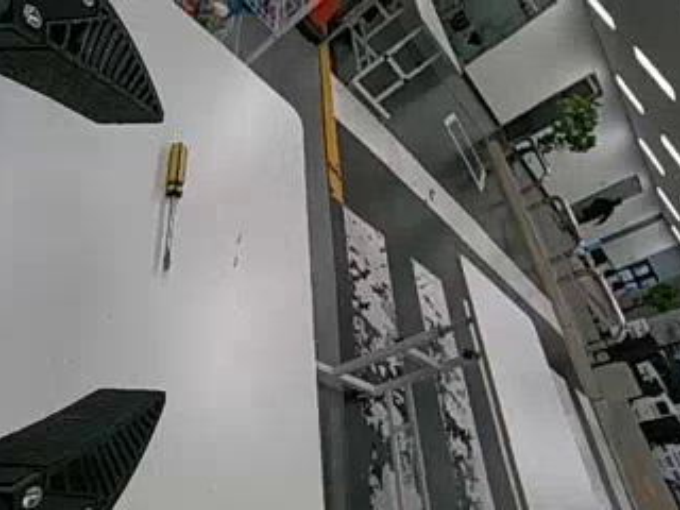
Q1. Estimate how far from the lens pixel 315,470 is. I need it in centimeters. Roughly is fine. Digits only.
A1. 52

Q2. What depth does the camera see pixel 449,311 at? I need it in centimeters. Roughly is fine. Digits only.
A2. 315

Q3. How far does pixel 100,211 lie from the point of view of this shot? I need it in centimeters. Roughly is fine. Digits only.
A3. 45

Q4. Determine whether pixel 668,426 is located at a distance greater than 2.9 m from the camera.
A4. Yes.

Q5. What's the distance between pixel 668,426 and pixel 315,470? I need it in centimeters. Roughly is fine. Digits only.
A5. 866

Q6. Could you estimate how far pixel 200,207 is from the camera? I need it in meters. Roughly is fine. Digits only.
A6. 0.57

